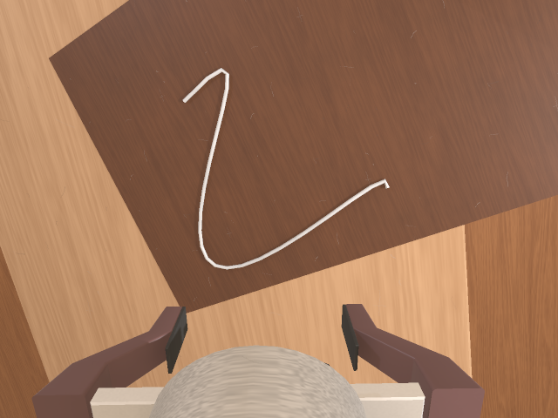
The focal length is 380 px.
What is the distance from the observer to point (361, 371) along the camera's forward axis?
0.402 meters

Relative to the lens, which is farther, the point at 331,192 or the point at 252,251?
the point at 252,251

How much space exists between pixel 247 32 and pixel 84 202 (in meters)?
0.266

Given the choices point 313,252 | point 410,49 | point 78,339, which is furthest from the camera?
point 78,339

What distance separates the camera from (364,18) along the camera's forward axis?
0.310 m

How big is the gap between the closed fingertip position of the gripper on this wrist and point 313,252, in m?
0.226

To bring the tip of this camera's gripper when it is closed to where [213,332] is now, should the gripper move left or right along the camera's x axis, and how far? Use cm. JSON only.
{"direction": "left", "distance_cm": 7.1}

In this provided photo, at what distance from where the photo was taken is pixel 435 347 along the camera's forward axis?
0.373 m

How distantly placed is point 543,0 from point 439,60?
0.078 metres

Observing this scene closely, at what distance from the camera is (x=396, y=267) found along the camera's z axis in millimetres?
361

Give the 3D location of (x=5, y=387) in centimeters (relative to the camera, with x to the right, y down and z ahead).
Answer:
(-149.3, 97.9, 205.6)

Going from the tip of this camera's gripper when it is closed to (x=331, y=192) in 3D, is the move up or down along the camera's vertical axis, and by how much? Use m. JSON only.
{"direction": "up", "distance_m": 0.061}

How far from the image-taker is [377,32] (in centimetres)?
31.0

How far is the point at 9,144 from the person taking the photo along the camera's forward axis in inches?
17.29

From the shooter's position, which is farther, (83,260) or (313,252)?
(83,260)

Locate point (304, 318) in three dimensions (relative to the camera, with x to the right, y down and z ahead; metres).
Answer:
(0.027, 0.117, 0.402)

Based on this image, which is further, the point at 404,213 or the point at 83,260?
the point at 83,260

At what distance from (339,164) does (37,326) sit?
46.2 centimetres

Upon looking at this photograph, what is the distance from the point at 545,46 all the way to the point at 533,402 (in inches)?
58.31

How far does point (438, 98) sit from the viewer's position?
312mm

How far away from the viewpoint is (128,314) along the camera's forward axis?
1.522 feet

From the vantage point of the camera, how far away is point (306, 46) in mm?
327

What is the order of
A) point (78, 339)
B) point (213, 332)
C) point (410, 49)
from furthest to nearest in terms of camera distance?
point (78, 339)
point (213, 332)
point (410, 49)

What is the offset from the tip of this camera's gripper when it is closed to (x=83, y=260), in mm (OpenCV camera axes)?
(-233, 19, 303)

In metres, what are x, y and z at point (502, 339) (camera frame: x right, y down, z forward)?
(0.764, 0.445, 1.286)

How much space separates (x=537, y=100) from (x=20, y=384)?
2.555 m

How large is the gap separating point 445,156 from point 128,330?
1.356 ft
